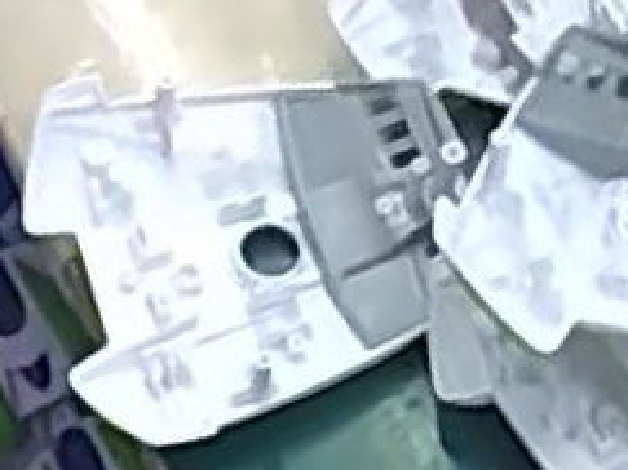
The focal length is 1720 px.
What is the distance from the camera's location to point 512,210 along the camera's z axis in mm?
403

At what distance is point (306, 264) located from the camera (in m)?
0.454

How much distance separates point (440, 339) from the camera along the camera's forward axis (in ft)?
1.413

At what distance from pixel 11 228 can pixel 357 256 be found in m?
0.461

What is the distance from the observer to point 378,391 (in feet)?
1.462

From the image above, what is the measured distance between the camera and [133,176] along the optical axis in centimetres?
45.8

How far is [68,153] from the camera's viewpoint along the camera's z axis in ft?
1.493

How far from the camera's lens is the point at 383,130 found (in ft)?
1.516

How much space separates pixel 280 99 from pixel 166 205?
0.042 meters

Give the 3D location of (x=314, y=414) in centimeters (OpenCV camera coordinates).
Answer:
(0.0, 4.6, 44.6)

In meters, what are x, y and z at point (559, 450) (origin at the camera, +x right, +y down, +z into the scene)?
(0.058, 0.051, 0.405)

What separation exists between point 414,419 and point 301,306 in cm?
4.2

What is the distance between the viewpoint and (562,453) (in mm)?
405

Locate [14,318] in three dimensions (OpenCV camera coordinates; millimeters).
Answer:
(-146, 41, 863)

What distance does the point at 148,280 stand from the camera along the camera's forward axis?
44.7cm
